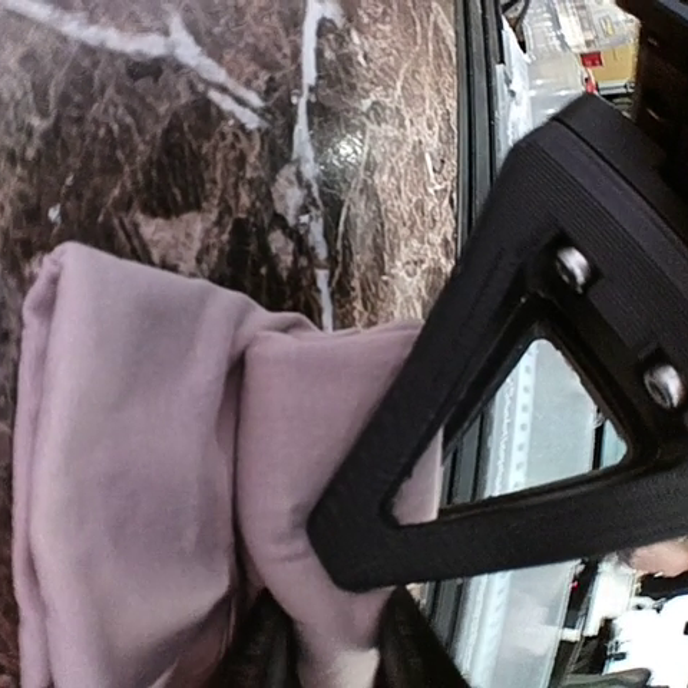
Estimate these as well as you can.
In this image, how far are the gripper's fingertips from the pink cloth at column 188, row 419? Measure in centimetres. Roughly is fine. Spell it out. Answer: five centimetres
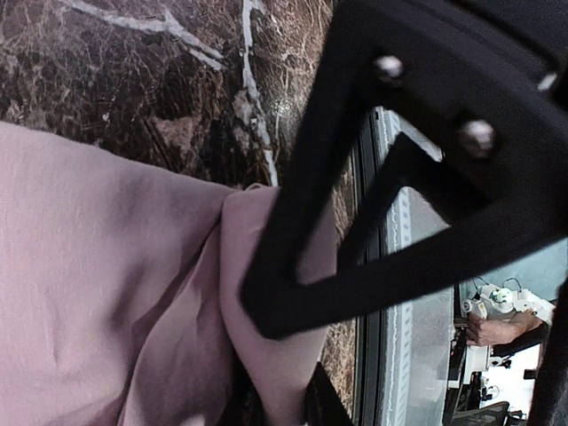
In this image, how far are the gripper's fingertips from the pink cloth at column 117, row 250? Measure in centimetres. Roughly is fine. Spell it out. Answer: seven centimetres
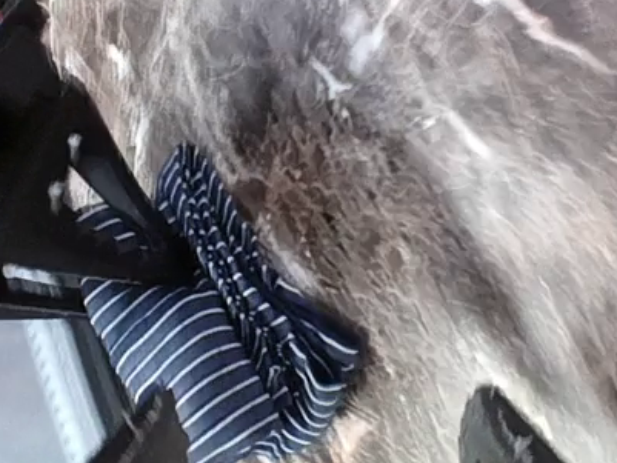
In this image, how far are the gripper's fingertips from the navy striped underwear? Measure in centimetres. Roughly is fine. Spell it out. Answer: six centimetres
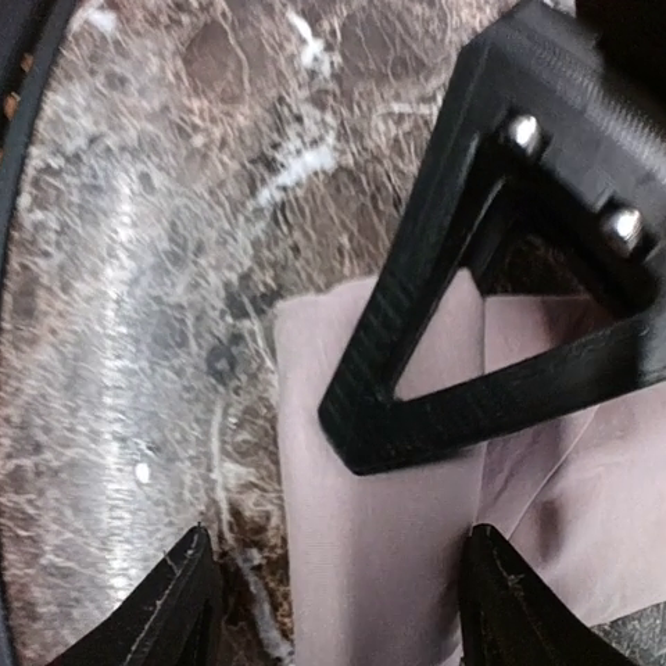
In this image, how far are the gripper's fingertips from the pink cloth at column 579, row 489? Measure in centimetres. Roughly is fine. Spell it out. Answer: seven centimetres
